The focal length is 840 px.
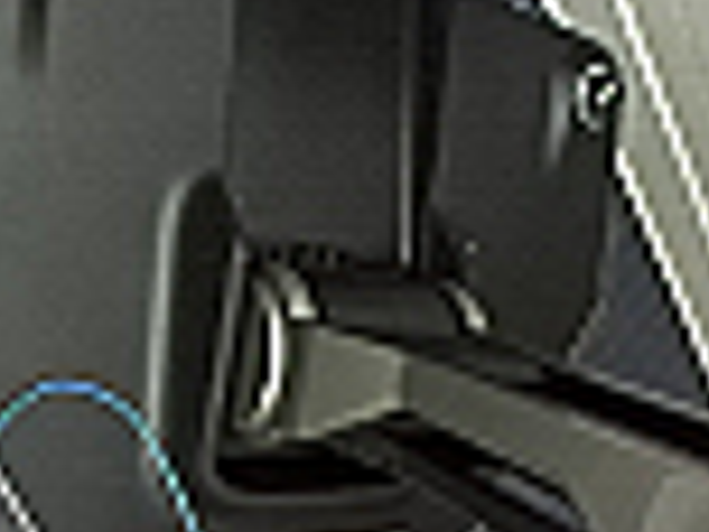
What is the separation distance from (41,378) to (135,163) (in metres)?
0.156

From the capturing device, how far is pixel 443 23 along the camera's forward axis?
0.727 meters

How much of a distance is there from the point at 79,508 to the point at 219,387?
5.03 inches

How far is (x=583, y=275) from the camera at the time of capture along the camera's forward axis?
0.857 meters

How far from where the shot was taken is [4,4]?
0.525 m

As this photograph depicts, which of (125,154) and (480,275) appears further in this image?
(480,275)

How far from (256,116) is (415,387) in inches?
11.78

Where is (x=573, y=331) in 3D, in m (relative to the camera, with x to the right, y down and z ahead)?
(0.228, 0.069, 0.865)

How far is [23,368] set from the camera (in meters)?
0.539

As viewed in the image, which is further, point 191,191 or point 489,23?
point 489,23

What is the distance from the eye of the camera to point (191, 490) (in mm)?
583

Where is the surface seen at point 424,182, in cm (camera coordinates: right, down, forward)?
(6.1, -7.2, 73.9)

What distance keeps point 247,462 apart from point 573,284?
401mm

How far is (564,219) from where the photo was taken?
0.841 meters

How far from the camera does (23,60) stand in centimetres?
53.4

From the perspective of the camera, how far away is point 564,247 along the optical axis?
0.847 metres

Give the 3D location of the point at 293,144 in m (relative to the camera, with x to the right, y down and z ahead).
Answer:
(-0.049, -0.096, 0.685)

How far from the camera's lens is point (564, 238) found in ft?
2.770

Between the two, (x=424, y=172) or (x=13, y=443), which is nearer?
(x=13, y=443)

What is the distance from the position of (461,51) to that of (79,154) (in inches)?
13.55

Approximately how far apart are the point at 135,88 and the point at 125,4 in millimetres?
53
